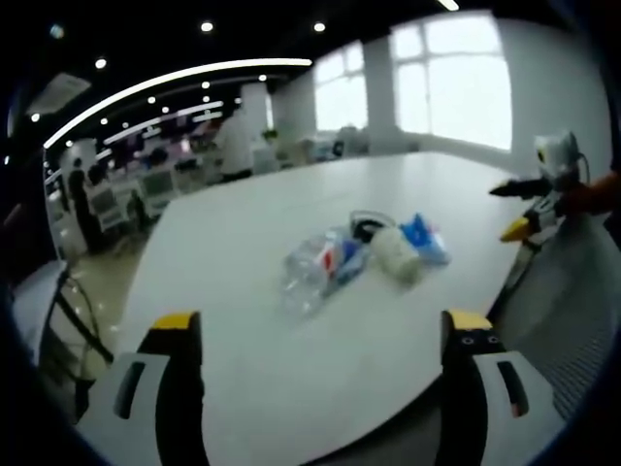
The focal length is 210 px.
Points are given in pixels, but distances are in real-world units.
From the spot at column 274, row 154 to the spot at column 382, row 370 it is 342.2 cm.
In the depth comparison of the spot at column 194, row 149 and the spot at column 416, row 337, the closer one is the spot at column 416, row 337.
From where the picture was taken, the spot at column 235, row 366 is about 20.3 cm away.
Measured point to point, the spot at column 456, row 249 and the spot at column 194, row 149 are 346.1 cm apart.
